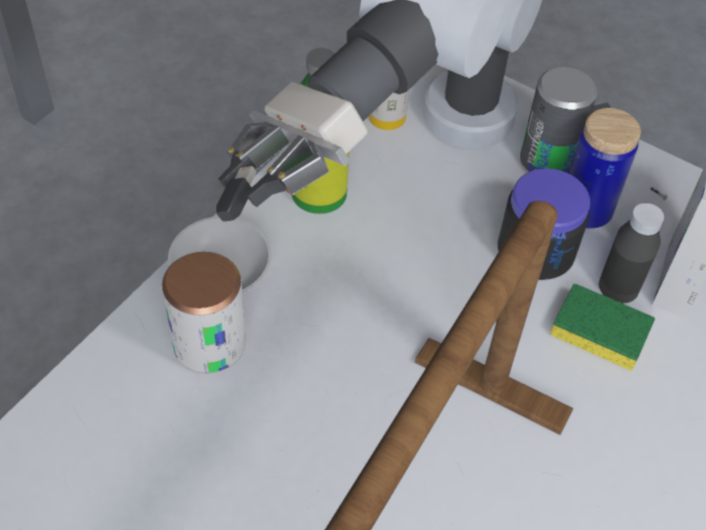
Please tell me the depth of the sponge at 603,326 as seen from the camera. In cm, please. 104.5 centimetres
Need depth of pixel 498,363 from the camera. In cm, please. 96.6 centimetres
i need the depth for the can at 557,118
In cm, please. 111.9 centimetres
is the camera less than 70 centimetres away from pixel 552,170 No
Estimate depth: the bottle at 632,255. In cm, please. 103.2 centimetres
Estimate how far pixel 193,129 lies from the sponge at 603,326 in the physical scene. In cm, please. 163.0 centimetres
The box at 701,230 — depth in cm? 98.6 centimetres
